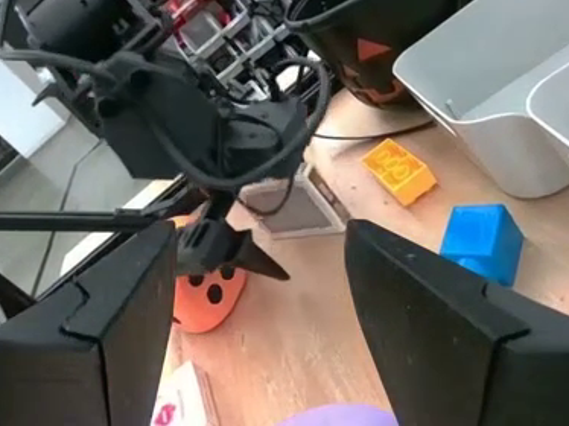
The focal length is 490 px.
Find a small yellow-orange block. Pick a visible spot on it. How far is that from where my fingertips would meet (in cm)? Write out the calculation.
Where the fingertips would meet: pixel (259, 239), depth ~ 10.9 cm
Small yellow-orange block: pixel (397, 168), depth ~ 39.7 cm
Forward = object depth - fingertip depth = 39.7 - 10.9 = 28.8 cm
Right of the fingertips ~ 14.0 cm
Down from the fingertips ~ -0.8 cm
Straight-line distance = sqrt(forward**2 + right**2 + down**2) = sqrt(28.8**2 + 14.0**2 + (-0.8)**2) = 32.0 cm
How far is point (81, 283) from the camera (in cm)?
7.3
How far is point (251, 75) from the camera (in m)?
2.241
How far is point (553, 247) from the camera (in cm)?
28.5
